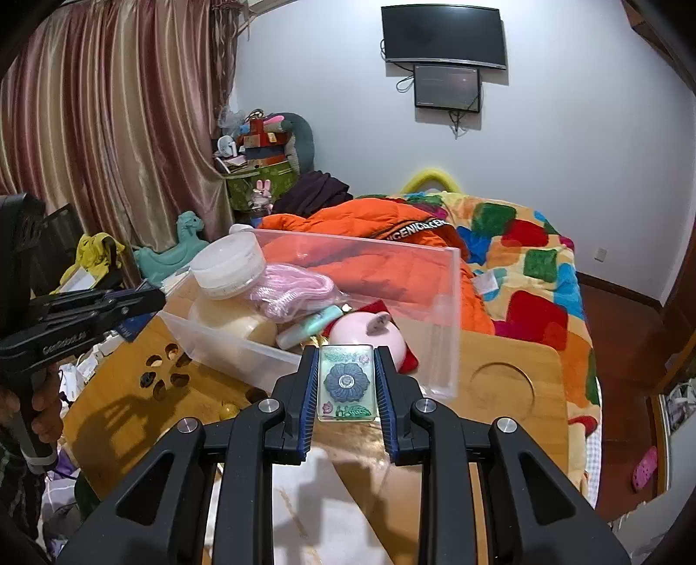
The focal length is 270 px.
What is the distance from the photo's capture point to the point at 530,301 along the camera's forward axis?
1.629 ft

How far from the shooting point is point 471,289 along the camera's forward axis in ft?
1.31

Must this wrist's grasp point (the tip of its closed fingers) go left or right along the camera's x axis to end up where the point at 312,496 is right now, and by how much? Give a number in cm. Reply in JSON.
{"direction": "left", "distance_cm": 2.0}

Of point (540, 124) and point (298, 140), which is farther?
point (298, 140)

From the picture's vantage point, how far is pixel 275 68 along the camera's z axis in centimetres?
151.3

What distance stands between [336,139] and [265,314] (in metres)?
1.83

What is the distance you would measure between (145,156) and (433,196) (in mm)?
1784

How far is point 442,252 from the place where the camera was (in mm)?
249

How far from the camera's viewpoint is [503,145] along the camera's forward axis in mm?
1238

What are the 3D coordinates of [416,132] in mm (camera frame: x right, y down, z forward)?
(464, -987, 1453)

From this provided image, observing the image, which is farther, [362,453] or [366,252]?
[366,252]

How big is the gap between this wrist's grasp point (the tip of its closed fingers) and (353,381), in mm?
23

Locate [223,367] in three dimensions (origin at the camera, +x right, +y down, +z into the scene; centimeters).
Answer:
(-10.9, 7.2, 22.2)

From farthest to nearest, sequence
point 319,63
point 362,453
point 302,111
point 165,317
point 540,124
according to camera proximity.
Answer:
point 302,111, point 319,63, point 540,124, point 165,317, point 362,453

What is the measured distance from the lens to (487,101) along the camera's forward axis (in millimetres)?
1126

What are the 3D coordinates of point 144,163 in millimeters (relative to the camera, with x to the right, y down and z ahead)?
(-1332, -842, 1297)

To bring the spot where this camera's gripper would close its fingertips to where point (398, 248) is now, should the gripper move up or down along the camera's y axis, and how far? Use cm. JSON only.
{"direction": "up", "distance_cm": 7.6}

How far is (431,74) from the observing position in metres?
1.13

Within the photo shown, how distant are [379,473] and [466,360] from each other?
0.450 ft

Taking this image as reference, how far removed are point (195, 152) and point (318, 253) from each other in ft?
6.17

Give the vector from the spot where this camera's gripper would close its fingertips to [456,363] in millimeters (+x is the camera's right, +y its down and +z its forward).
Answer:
(66, 8, 15)

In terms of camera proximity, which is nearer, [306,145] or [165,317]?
[165,317]

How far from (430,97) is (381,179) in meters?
0.68

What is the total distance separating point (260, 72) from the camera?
156.2 centimetres

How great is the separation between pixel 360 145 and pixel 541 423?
1.85 metres

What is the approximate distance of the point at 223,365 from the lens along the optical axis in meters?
0.22

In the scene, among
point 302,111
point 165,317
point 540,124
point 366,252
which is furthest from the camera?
point 302,111
